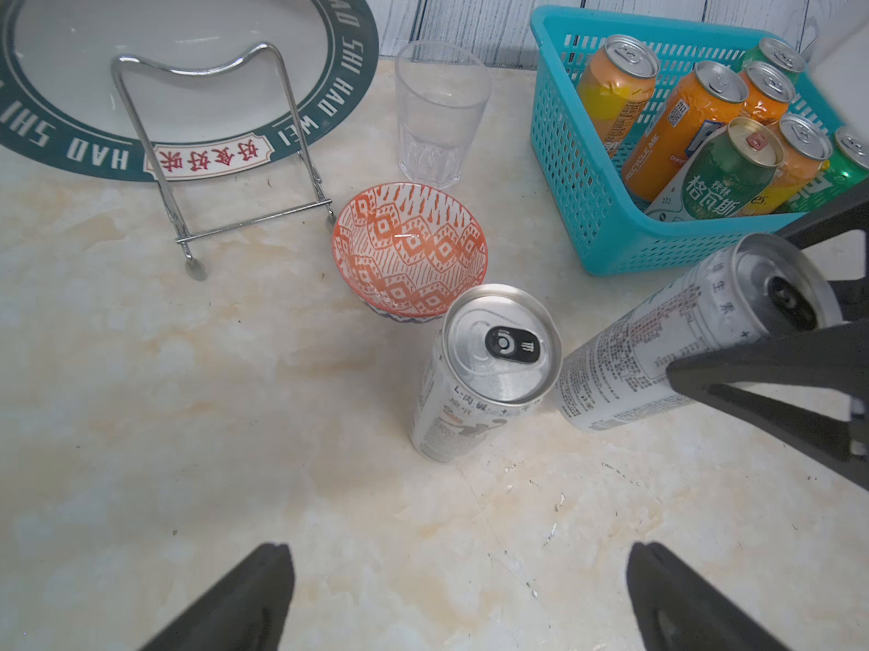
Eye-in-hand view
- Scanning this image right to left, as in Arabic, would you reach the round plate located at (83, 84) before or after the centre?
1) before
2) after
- 2)
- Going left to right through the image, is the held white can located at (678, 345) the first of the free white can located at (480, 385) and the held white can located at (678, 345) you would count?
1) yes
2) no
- 2)
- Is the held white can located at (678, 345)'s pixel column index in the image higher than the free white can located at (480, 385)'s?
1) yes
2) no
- 1)
